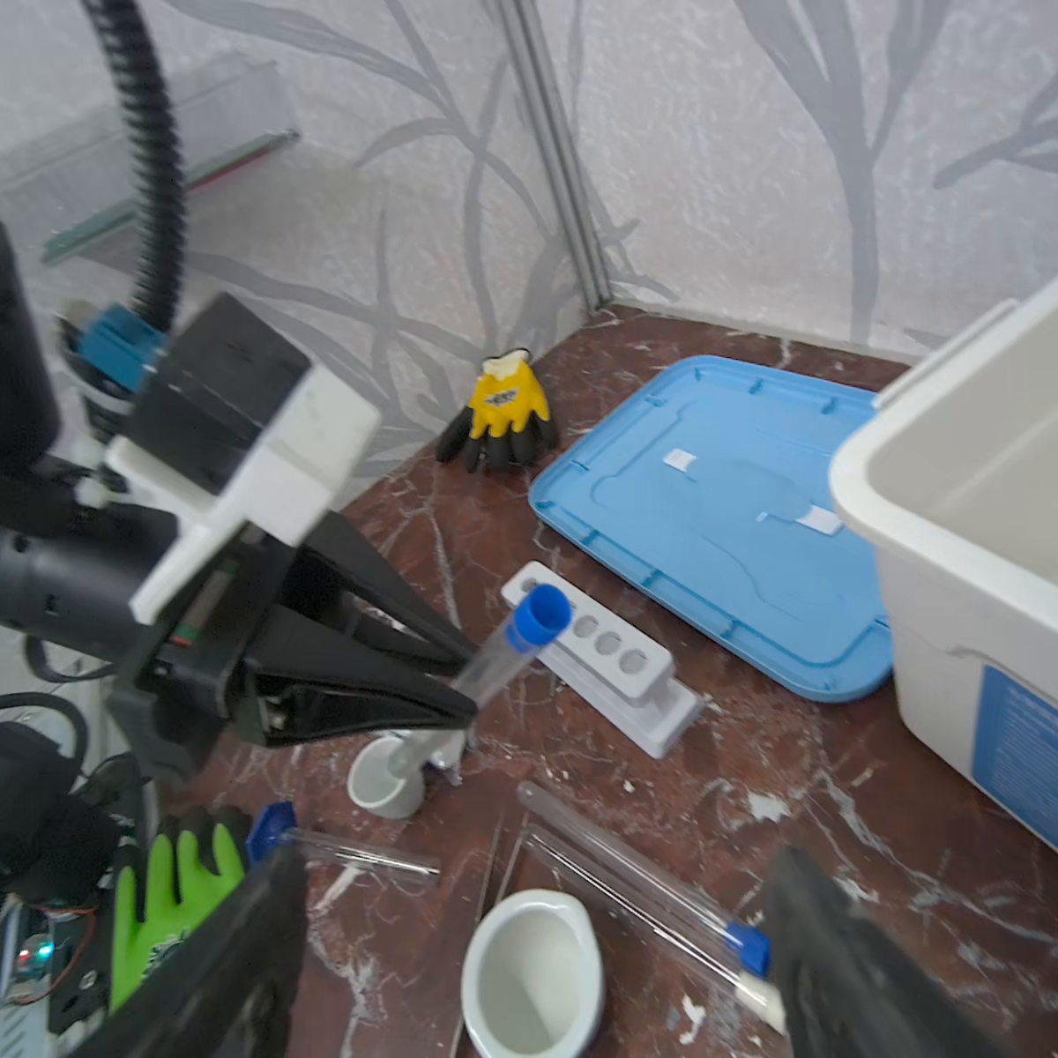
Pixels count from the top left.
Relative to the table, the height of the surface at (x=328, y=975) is zero millimetres.
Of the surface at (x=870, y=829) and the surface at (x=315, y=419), the surface at (x=870, y=829) is lower.
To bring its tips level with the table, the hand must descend two hundred fifty-six millimetres.
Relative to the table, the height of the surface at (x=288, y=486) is two hundred ninety millimetres.
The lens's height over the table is three hundred fifty millimetres.
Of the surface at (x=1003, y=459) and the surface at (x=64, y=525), the surface at (x=64, y=525) is higher.
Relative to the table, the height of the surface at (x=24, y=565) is two hundred eighty-two millimetres.
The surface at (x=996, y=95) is one hundred seventy-seven millimetres above the table.
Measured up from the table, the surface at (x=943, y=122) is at one hundred sixty-four millimetres.
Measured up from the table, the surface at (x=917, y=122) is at one hundred sixty-six millimetres.
